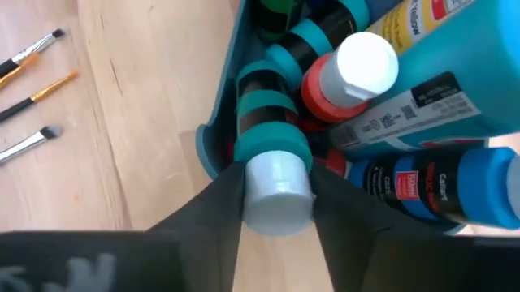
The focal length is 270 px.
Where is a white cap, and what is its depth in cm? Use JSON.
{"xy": [279, 199], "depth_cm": 9.0}
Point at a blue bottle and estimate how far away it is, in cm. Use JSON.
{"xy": [450, 104], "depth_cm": 9.9}
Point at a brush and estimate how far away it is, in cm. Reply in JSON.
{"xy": [49, 133], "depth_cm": 17.6}
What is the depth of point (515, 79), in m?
0.08
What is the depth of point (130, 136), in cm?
18.6
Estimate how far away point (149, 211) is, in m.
0.18
